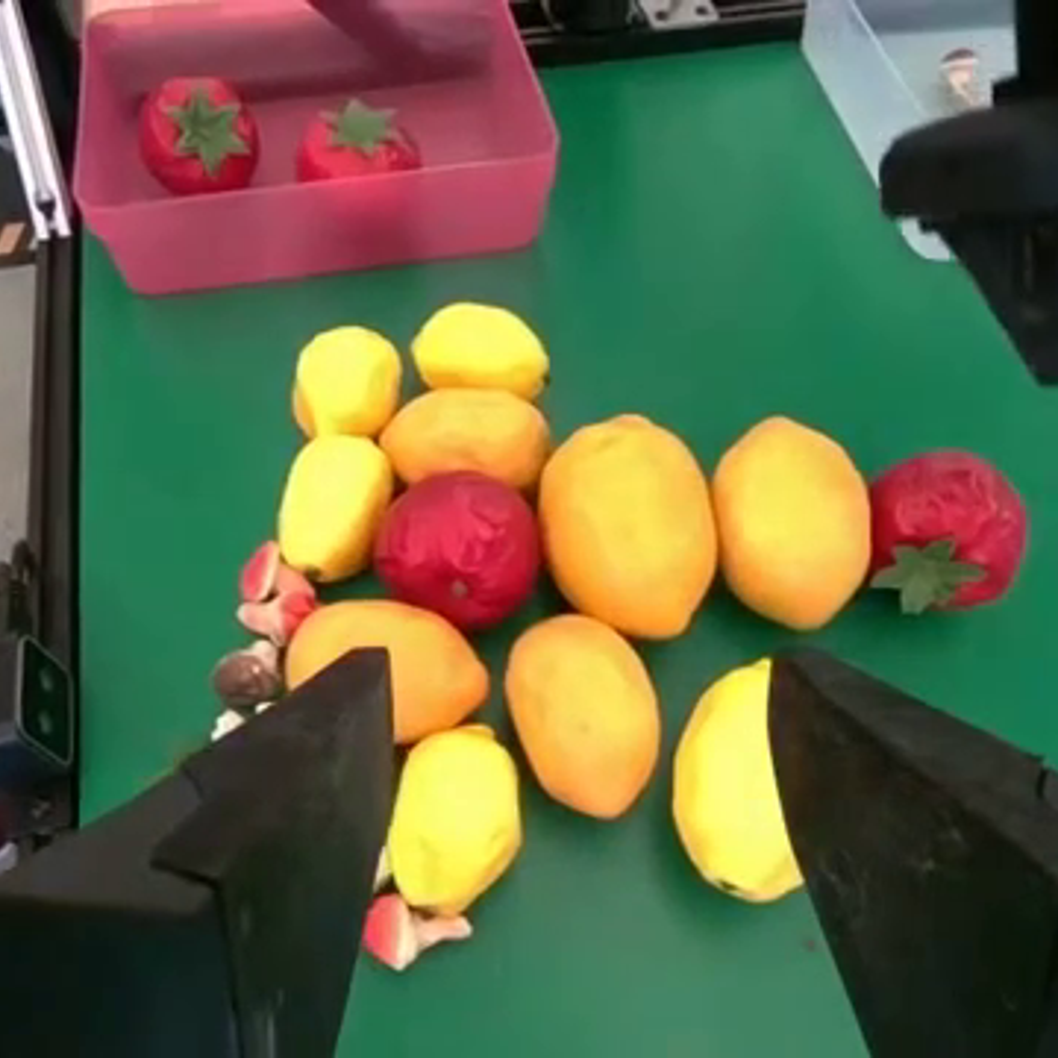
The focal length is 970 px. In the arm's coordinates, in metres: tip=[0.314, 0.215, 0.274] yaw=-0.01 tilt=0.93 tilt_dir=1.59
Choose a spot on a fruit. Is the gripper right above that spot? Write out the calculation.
Fruit: at (577, 686)
Going straight down, the gripper lands at: (562, 1006)
Offset right in the picture ≈ 0.009 m
Offset up in the picture ≈ 0.105 m
Picture right, in the arm's axes = (cos(yaw), sin(yaw)) = (cos(-0.01), sin(-0.01)) = (1.000, -0.010)
Picture up, in the arm's axes = (-sin(yaw), cos(yaw)) = (0.010, 1.000)
Move = offset right × picture right + offset up × picture up = 0.009 × (1.000, -0.010) + 0.105 × (0.010, 1.000) = (0.010, 0.105) m
Target = tip + move = (0.314, 0.215) + (0.010, 0.105) = (0.324, 0.320) m
Length of the move = √(0.010² + 0.105²) = 0.105 m
Lined up (within 0.02 m)? 0.105 ≥ 0.02, so no
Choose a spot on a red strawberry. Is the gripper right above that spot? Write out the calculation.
Red strawberry: at (944, 498)
Going straight down, the gripper lands at: (562, 1006)
Offset right in the picture ≈ 0.169 m
Offset up in the picture ≈ 0.191 m
Picture right, in the arm's axes = (cos(yaw), sin(yaw)) = (cos(-0.01), sin(-0.01)) = (1.000, -0.010)
Picture up, in the arm's axes = (-sin(yaw), cos(yaw)) = (0.010, 1.000)
Move = offset right × picture right + offset up × picture up = 0.169 × (1.000, -0.010) + 0.191 × (0.010, 1.000) = (0.171, 0.189) m
Target = tip + move = (0.314, 0.215) + (0.171, 0.189) = (0.485, 0.404) m
Length of the move = √(0.171² + 0.189²) = 0.255 m
Lined up (within 0.02 m)? 0.255 ≥ 0.02, so no
